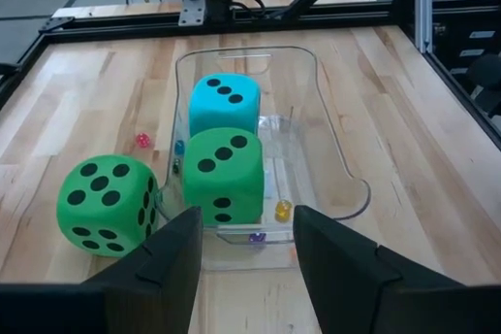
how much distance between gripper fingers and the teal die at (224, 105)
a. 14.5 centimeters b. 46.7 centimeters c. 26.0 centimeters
c.
